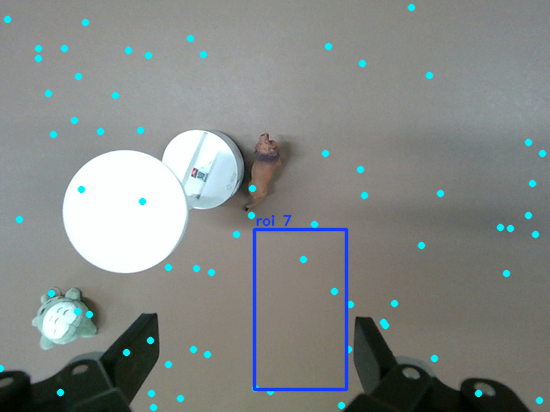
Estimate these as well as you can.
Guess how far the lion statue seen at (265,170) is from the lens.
44.6 cm
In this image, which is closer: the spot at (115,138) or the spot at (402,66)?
the spot at (402,66)
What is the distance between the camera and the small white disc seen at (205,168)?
49.7 cm
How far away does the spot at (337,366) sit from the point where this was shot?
57.6 cm
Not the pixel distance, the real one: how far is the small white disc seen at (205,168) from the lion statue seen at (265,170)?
10.5 cm
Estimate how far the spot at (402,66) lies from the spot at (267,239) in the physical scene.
31.7 cm
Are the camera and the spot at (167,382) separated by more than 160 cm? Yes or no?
no
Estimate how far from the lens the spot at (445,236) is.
49.0 cm
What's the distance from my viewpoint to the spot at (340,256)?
52.4 cm
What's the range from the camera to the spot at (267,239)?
53.7 cm
